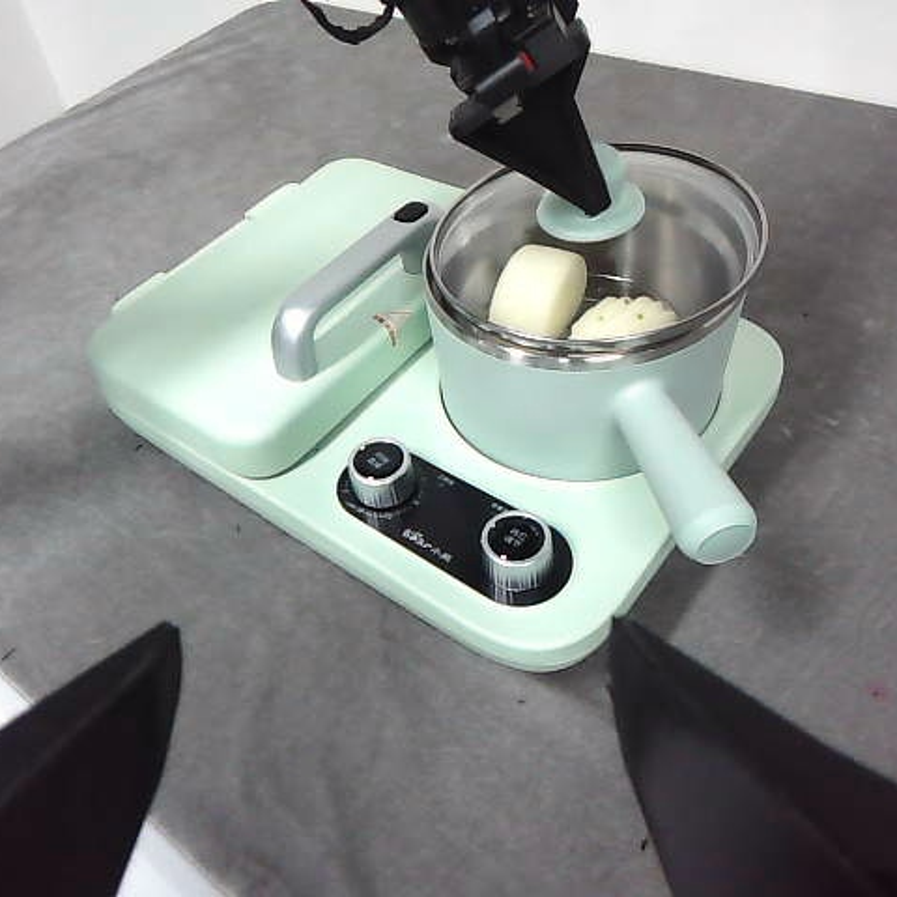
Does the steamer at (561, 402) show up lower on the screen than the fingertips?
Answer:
no
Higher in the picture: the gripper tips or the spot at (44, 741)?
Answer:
the gripper tips
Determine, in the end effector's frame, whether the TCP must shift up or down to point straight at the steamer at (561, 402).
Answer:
down
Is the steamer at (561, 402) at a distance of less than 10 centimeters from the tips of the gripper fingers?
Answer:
no
